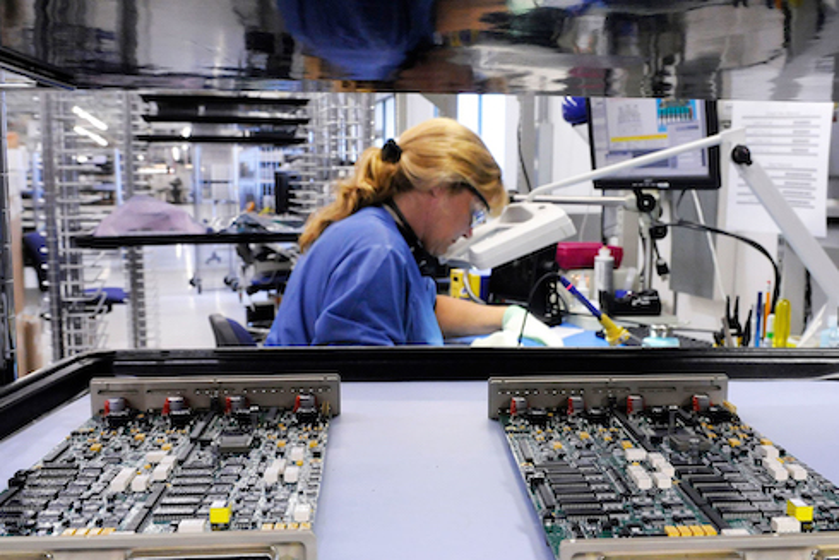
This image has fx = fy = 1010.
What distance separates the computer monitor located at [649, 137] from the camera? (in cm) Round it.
It's about 305 cm away.

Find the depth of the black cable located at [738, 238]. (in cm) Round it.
Around 251 cm.

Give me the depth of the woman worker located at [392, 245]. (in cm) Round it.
The camera is 253 cm from the woman worker located at [392, 245].

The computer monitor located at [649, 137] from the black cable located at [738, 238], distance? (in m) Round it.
I'd say 0.64 m.

